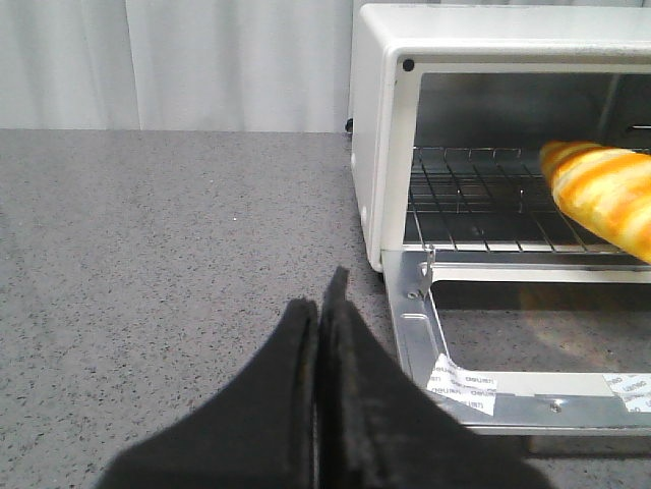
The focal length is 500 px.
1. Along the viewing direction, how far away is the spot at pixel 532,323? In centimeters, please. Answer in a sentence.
The spot at pixel 532,323 is at a depth of 38.8 cm.
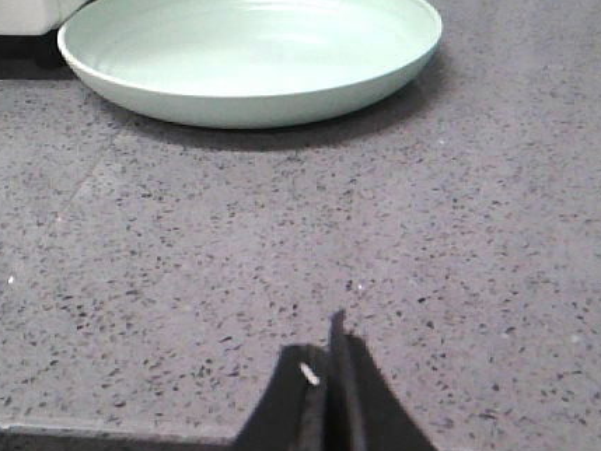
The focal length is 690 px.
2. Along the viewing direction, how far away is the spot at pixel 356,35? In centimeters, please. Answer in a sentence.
The spot at pixel 356,35 is at a depth of 40.0 cm.
